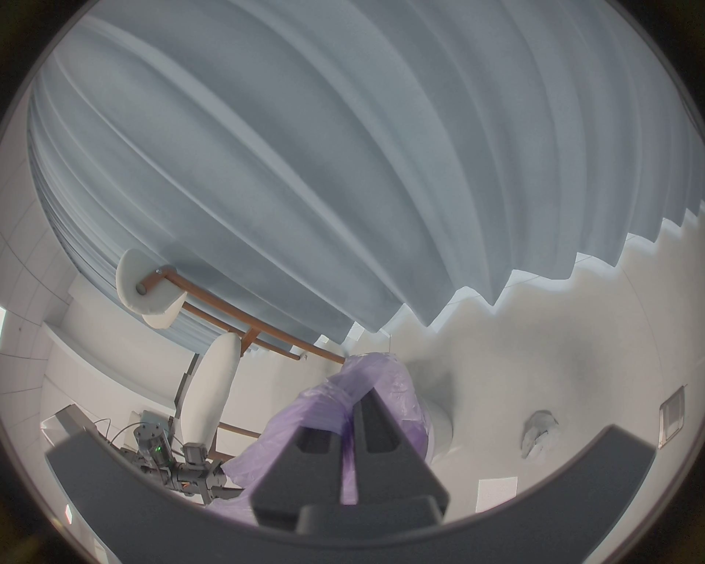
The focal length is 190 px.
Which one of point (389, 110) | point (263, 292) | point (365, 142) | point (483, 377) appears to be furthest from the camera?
point (263, 292)

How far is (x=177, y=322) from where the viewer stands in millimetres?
1159

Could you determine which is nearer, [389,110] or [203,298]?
[389,110]

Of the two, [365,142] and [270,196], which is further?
[270,196]

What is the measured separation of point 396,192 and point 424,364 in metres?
0.482

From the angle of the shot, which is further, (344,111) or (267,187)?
(267,187)

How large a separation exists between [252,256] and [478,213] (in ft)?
1.833

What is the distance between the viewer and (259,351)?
1.274 m

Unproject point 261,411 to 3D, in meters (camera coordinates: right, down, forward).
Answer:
(-0.501, 0.712, 0.878)

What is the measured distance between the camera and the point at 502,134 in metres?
0.213

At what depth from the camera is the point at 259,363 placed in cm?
116.4

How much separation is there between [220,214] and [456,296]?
684 mm

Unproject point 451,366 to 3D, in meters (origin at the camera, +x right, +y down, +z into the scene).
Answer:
(0.282, 0.234, 0.478)

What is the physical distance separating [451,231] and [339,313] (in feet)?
1.632

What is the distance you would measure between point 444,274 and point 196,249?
2.260ft

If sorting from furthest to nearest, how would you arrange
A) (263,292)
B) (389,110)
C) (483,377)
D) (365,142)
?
1. (263,292)
2. (483,377)
3. (365,142)
4. (389,110)

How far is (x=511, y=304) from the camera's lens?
449 millimetres

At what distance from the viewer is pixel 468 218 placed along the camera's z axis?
0.942ft

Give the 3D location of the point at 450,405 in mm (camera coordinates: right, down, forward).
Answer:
(260, 322, 417)

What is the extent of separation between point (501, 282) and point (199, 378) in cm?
85.5

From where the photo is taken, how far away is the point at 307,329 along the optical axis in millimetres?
833

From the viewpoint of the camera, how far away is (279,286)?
0.581 meters

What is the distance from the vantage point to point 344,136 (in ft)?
0.859
